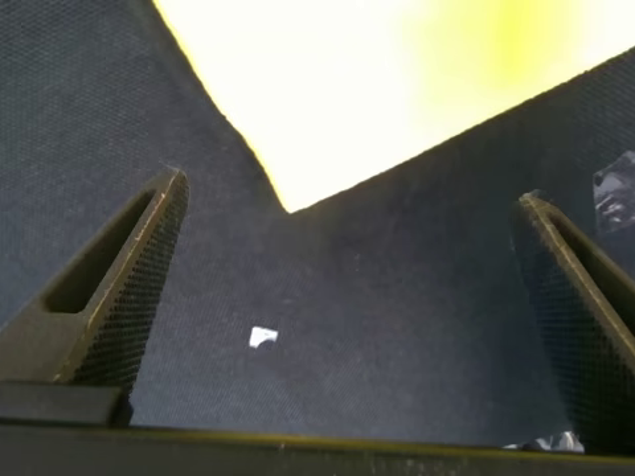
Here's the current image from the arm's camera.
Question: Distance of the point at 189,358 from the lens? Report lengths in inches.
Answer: 8.9

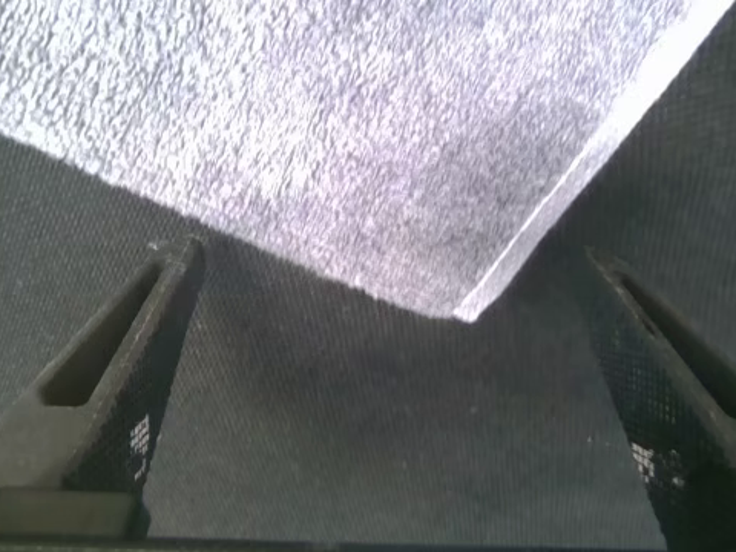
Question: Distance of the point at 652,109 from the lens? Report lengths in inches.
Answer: 4.6

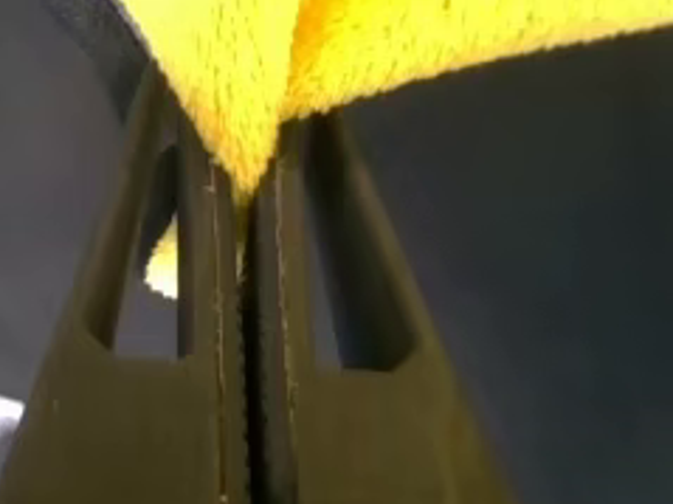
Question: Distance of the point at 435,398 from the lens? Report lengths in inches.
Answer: 3.7

